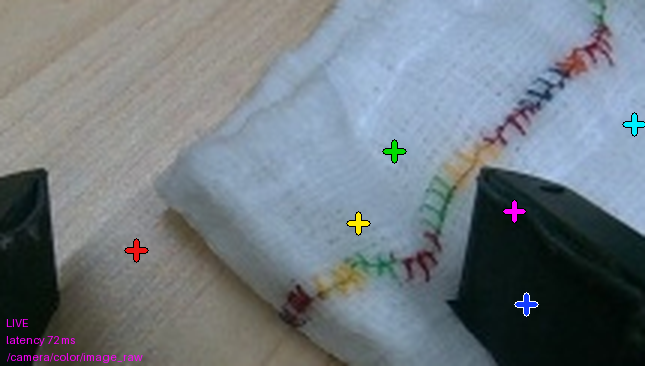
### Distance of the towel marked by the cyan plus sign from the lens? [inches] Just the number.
4.5

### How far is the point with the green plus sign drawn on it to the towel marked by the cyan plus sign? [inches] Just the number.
1.6

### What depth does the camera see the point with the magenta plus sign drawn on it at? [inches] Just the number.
3.2

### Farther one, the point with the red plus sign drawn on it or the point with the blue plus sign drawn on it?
point with the red plus sign drawn on it

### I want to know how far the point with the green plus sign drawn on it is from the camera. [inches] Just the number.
3.9

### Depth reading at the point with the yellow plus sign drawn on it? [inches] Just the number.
3.6

